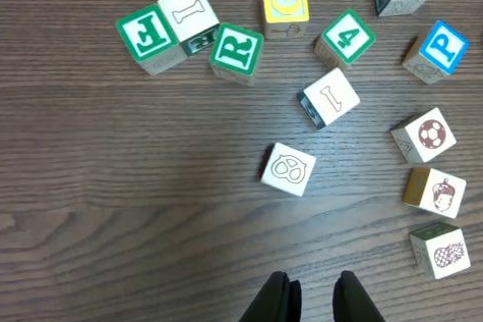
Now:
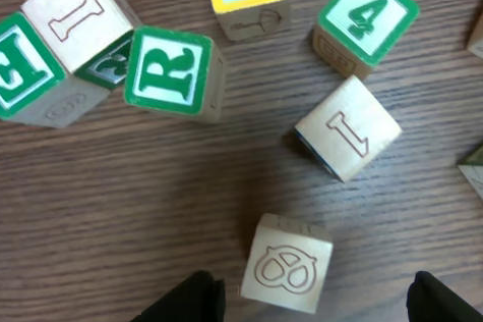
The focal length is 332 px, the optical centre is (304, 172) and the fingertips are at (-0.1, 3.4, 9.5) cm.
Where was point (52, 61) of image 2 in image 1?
[171, 34]
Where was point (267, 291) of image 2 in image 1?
[277, 180]
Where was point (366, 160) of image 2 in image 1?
[339, 114]
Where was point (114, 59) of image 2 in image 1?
[201, 38]
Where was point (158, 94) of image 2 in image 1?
[229, 61]
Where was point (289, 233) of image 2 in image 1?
[293, 149]
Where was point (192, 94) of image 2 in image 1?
[248, 64]
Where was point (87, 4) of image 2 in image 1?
[196, 5]
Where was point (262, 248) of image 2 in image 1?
[277, 155]
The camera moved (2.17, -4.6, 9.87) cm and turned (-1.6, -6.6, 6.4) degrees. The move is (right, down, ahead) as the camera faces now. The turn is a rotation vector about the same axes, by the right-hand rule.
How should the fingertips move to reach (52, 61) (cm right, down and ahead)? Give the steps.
Match in image 1: (171, 34)
Lens distortion: small
With the camera's turn undone = (171, 34) rotated by (1.6, 6.6, -6.4) degrees = (198, 42)
Shift in x = 198 - 52 = 146 px
Pixels from centre = 198 - 304 = -106 px
Depth = (focal length * move right - pixels from centre * move ahead) / shift = (332 * 2.17 - (-106) * 9.87) / 146 = (720.44 - (-1046.22)) / 146 = 1766.66 / 146 = 12.1 cm
Right of the camera = (x - centre x) * depth / focal length = (52 - 304) * 12.1 / 332 = -9.2 cm
Down from the camera = (y - centre y) * depth / focal length = (61 - 172) * 12.1 / 332 = -4.0 cm
From the fingertips = (right, down, depth) - fingertips = (-9.2, -4.0, 12.1) - (-0.1, 3.4, 9.5) = (-9.1, -7.4, 2.6) cm
Would the fingertips close on that exact spot? no
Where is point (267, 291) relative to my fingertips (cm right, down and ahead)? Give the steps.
Match in image 1: (277, 180)
Lens distortion: small
With the camera's turn undone = (277, 180) rotated by (1.6, 6.6, -6.4) degrees = (316, 172)
Shift in y = 172 - 291 = -119 px
Pixels from centre = 172 - 172 = 0 px
Depth = (focal length * move down - pixels from centre * move ahead) / shift = (332 * (-4.6) - 0 * 9.87) / (-119) = (-1527.2 - 0) / (-119) = -1527.2 / (-119) = 12.8 cm
Right of the camera = (x - centre x) * depth / focal length = (267 - 304) * 12.8 / 332 = -1.4 cm
Down from the camera = (y - centre y) * depth / focal length = (291 - 172) * 12.8 / 332 = 4.6 cm
From the fingertips = (right, down, depth) - fingertips = (-1.4, 4.6, 12.8) - (-0.1, 3.4, 9.5) = (-1.3, 1.2, 3.3) cm
Would the fingertips close on that exact spot? no
